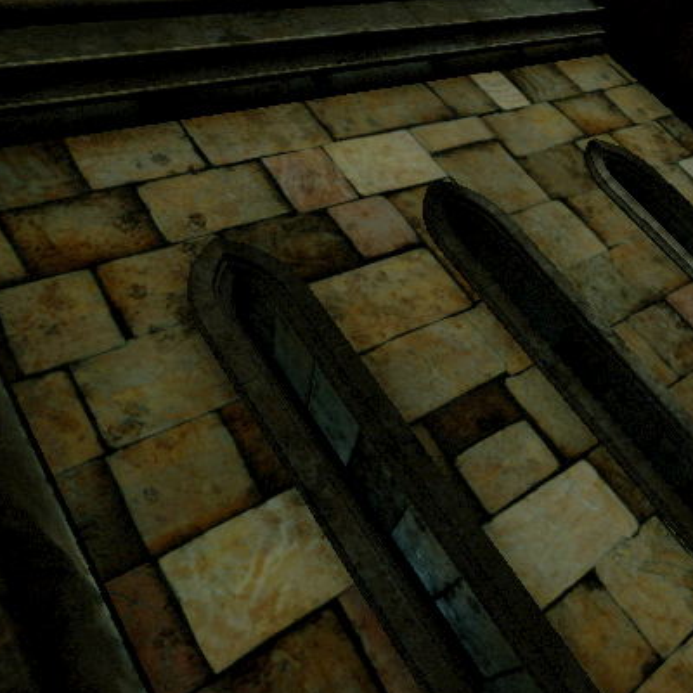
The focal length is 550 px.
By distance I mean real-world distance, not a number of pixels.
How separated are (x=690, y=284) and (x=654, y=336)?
1.38 ft

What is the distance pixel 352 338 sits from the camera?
6.04 feet

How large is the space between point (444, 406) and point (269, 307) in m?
0.68

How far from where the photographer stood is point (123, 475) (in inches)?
57.8

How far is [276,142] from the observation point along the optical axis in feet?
7.78

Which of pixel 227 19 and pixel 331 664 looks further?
pixel 227 19

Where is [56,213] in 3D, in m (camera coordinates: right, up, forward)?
(-0.90, 0.40, 1.97)

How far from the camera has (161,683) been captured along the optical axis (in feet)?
3.90

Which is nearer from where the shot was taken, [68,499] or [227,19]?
[68,499]

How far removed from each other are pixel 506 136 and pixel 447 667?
2.34 meters

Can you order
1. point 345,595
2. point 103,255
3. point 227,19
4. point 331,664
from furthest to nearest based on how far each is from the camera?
point 227,19
point 103,255
point 345,595
point 331,664

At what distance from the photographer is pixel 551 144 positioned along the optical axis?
2.72 meters

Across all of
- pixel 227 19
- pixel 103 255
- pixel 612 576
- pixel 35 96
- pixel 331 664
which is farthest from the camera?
pixel 227 19

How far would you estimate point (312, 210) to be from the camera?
2.17 meters

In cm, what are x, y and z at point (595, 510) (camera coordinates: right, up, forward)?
(77, -50, 158)

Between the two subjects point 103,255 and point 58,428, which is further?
point 103,255

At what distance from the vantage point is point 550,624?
1317 millimetres

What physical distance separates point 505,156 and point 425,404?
56.4 inches

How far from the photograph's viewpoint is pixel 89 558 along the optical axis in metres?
1.28

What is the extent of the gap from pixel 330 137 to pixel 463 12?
3.81 ft

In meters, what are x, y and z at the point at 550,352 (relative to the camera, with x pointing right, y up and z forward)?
(0.72, -0.03, 1.88)

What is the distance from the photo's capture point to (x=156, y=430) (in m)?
1.56

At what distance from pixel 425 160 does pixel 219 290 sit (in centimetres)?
114
